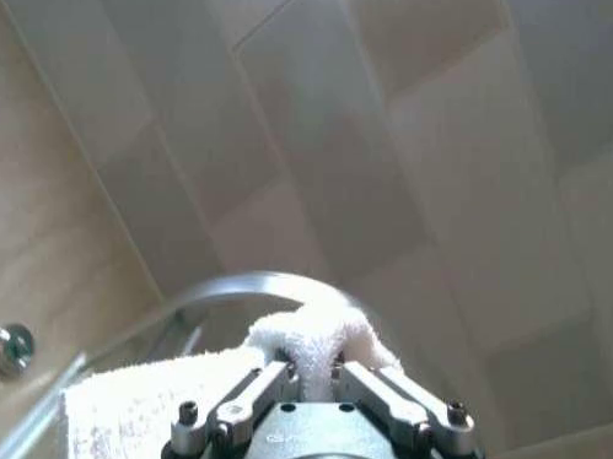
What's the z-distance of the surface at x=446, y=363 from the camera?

Maybe 116.3 cm.

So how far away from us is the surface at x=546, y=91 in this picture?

93.2 cm from the camera.

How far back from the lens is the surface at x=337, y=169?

The camera is 110.4 cm from the surface at x=337, y=169.

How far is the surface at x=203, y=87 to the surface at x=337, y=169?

About 42.1 cm.

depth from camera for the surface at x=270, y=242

Depth: 121.2 cm.

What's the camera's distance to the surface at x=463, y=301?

111.0 cm.

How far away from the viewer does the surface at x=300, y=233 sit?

Somewhere near 118.1 cm.

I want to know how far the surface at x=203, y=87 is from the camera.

Maybe 112.8 cm.

